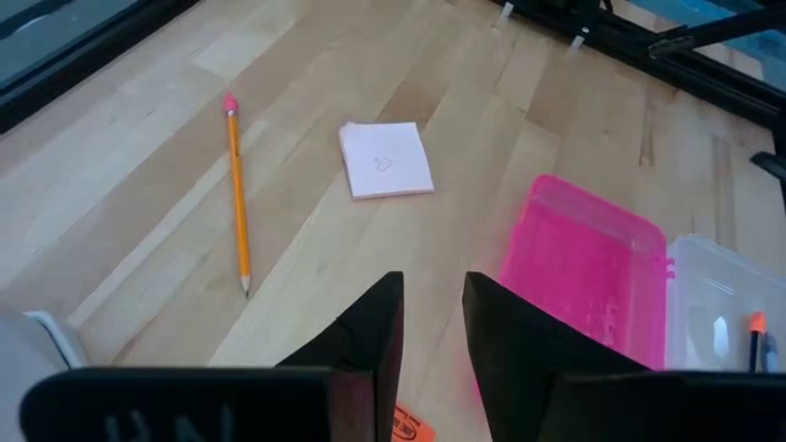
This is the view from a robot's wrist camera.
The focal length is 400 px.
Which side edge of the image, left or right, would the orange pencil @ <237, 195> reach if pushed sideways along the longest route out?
right
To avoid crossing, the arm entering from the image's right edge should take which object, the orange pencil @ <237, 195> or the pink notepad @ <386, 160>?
the pink notepad
